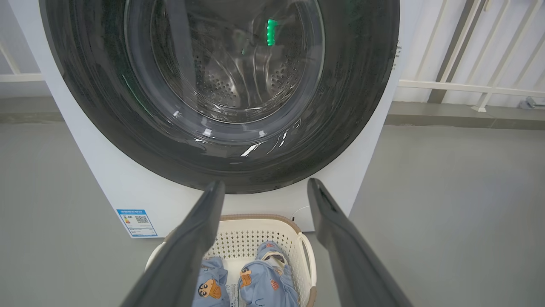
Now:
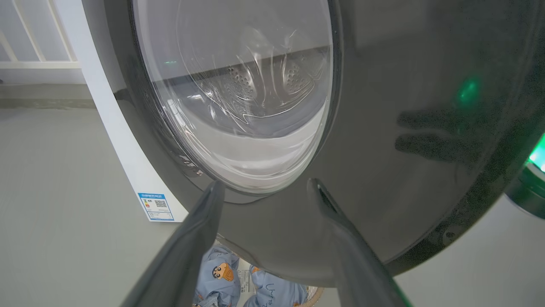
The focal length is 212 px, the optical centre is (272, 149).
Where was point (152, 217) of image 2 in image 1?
[134, 234]
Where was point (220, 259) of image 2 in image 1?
[207, 275]
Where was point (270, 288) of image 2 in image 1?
[259, 304]
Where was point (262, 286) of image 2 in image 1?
[251, 302]
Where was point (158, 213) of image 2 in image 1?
[140, 229]
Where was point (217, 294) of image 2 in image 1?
out of view
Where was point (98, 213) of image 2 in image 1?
[76, 232]
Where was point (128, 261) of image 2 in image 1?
[109, 283]
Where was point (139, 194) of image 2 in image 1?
[118, 211]
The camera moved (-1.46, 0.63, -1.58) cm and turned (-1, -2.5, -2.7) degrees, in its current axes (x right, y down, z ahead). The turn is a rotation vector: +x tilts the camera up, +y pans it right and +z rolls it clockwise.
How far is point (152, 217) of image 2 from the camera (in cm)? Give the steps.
Same point in image 1: (134, 234)
Lens distortion: small
Corrected for the turn = (134, 234) rotated by (1, 2.5, 2.7) degrees = (144, 221)
Parallax in x = 144 - 152 = -8 px, too small to triangulate
Estimated depth: about 54.8 cm
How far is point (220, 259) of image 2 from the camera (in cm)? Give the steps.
Same point in image 1: (207, 275)
Lens distortion: small
Corrected for the turn = (207, 275) rotated by (1, 2.5, 2.7) degrees = (212, 266)
Parallax in x = 212 - 220 = -8 px, too small to triangulate
Estimated depth: about 45.1 cm
